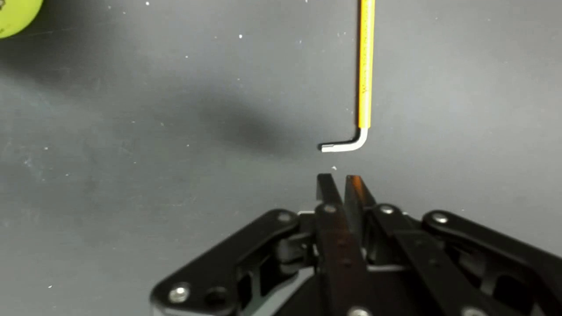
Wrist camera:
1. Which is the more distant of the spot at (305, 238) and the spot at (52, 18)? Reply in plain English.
The spot at (52, 18) is farther.
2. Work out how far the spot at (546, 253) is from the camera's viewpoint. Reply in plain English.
Maybe 4.0 in.
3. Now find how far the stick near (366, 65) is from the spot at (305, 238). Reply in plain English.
approx 5.6 in
